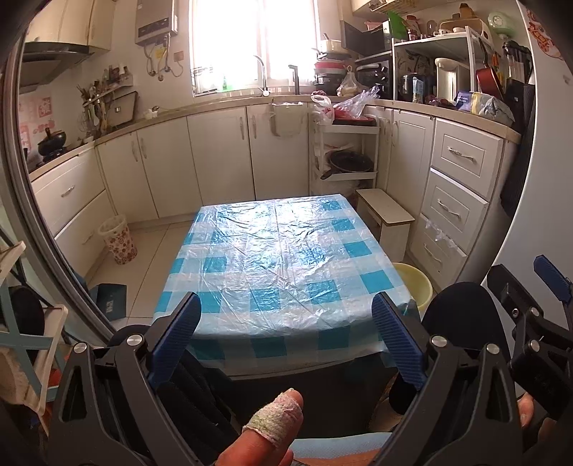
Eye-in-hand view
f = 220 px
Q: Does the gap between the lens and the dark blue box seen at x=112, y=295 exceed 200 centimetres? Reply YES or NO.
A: NO
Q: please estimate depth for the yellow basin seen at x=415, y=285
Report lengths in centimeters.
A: 64.9
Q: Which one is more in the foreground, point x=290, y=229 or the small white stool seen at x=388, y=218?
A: point x=290, y=229
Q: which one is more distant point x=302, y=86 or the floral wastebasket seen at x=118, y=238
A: point x=302, y=86
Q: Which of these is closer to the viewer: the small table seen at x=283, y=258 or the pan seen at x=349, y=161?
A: small table
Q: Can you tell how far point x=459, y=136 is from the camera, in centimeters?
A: 54.2
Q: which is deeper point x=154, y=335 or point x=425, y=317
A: point x=425, y=317
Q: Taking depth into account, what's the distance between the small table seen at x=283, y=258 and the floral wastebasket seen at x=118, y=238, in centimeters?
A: 112.2
